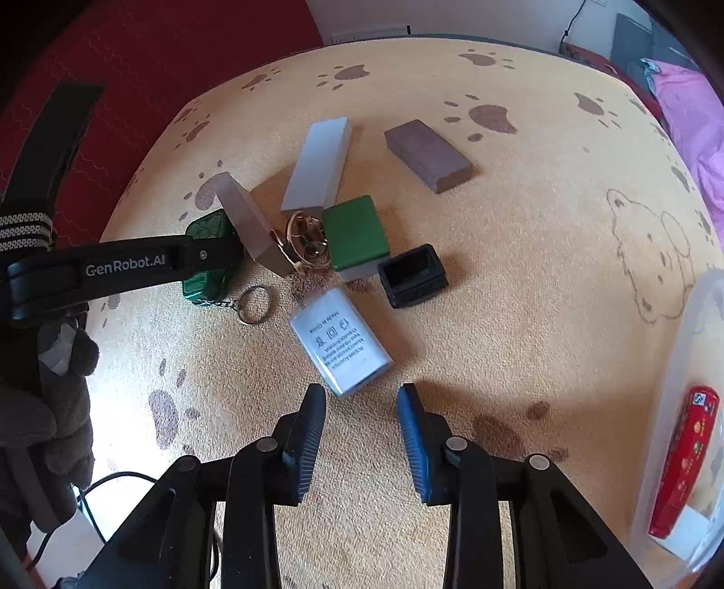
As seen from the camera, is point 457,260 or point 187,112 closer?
point 457,260

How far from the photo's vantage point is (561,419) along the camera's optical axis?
0.10 m

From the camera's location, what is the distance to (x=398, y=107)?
181 mm

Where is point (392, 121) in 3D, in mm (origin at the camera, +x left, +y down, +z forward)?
(-22, -154, 177)

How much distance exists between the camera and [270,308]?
0.514ft

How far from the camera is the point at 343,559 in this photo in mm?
109

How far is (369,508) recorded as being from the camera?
0.380 feet

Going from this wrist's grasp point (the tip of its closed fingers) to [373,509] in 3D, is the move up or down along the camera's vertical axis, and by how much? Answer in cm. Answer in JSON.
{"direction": "down", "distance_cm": 5.7}

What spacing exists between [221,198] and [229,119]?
199mm

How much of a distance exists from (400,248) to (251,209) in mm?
89

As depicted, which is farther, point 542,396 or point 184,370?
point 184,370

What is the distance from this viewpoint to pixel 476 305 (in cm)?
13.0

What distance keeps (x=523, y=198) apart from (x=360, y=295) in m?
0.12

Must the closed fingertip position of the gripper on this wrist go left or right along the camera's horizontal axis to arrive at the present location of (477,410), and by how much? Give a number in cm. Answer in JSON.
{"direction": "right", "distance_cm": 5.2}

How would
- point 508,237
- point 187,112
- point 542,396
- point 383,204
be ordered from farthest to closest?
point 187,112 → point 383,204 → point 508,237 → point 542,396

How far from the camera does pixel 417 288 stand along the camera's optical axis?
121mm

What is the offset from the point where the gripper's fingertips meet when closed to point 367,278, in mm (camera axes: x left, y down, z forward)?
(-1, -58, 18)

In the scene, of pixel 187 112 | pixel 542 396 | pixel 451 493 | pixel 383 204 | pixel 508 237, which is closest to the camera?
pixel 451 493

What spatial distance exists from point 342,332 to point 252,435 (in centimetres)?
8.4

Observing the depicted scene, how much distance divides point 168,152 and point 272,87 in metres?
0.18

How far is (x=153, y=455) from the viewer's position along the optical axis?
0.15 metres

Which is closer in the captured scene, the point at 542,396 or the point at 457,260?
the point at 542,396

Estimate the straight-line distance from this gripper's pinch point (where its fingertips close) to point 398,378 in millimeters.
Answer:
18

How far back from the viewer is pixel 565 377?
0.11 m

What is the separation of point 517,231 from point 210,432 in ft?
0.72

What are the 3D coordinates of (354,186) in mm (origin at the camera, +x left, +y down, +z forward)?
(6, -85, 165)

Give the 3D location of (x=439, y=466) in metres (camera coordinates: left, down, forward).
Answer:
(-0.021, 0.042, 0.069)
